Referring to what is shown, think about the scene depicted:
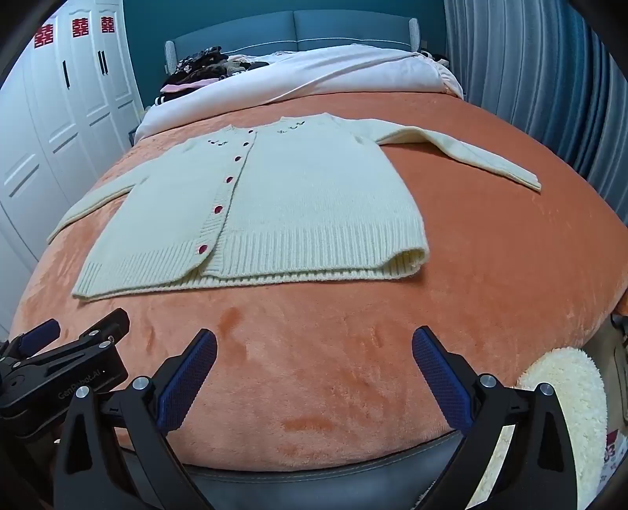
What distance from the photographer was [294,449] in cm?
13.0

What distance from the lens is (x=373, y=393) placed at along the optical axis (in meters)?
0.152

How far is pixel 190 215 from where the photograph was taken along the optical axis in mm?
297

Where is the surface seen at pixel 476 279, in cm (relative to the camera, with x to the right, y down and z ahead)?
(15.5, 1.4, 20.0)

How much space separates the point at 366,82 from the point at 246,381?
119.5cm

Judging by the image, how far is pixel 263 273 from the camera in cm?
22.0

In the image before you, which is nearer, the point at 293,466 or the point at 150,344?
the point at 293,466

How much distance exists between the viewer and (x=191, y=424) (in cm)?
13.9

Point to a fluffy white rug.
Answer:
[568,392]

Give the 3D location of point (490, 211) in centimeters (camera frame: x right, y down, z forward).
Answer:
(23.8, -7.3, 26.7)

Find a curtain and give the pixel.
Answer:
(550, 79)

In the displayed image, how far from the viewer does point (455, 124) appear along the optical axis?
568 mm

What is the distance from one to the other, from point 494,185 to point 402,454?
15.76 inches

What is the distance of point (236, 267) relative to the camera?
0.227 metres

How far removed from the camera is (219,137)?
525mm

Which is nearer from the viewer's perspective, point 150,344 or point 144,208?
point 150,344

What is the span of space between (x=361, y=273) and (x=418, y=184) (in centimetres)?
18.5

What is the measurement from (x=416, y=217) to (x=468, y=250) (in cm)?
6.8

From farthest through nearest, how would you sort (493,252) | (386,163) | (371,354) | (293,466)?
(386,163), (493,252), (371,354), (293,466)
